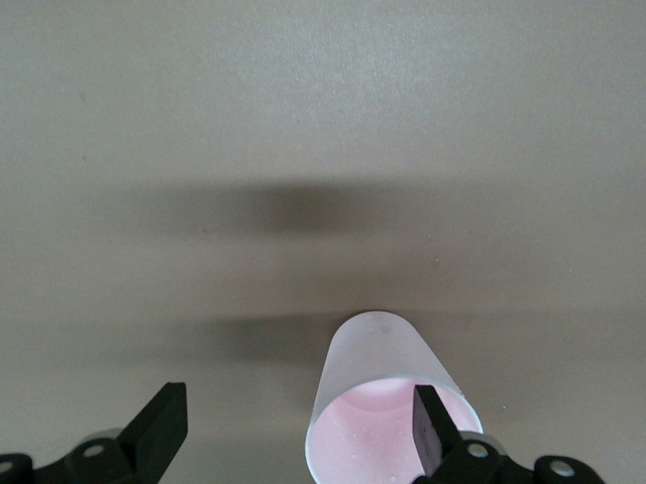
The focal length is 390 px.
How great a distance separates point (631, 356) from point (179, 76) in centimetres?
31.3

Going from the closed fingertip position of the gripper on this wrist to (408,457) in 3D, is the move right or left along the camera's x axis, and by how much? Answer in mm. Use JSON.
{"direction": "right", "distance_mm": 54}

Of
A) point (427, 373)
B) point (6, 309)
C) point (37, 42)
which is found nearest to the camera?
point (427, 373)

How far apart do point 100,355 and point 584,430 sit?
12.71 inches

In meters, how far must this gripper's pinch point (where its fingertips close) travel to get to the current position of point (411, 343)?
0.063

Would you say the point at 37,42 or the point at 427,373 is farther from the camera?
the point at 37,42

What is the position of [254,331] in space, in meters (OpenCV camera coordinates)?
(-0.044, 0.052, 0.241)

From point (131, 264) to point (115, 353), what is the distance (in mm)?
63

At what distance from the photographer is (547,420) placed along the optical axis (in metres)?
0.259

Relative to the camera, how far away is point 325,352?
245mm

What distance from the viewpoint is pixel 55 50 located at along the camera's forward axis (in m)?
0.195

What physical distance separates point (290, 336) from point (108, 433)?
5.65 inches

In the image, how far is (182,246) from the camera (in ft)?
0.739

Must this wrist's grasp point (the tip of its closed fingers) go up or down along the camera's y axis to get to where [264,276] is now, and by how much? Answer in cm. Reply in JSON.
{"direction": "up", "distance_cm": 4.4}

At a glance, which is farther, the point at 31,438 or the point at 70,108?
the point at 31,438

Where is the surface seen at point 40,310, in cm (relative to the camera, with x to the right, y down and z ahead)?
(-17.5, 3.9, 23.8)

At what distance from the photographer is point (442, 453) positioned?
11.3cm

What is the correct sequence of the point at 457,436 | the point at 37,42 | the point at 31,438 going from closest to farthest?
the point at 457,436 → the point at 37,42 → the point at 31,438

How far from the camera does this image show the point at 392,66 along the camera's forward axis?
19.7 centimetres

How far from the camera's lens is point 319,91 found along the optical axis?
0.657ft

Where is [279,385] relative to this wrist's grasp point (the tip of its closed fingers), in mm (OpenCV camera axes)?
(-20, 28, 88)

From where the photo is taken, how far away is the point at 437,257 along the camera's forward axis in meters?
0.226

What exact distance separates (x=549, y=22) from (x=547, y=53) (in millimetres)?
14

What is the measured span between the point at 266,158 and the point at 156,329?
126 mm

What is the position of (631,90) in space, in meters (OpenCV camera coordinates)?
(0.157, -0.080, 0.199)

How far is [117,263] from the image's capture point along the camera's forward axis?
0.750 ft

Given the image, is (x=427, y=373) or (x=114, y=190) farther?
(x=114, y=190)
